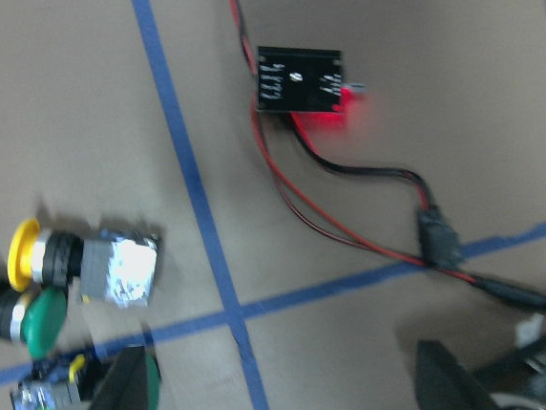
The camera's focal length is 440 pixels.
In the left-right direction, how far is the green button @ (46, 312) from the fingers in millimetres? left: 124 millimetres
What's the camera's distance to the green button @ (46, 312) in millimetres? 250 millimetres
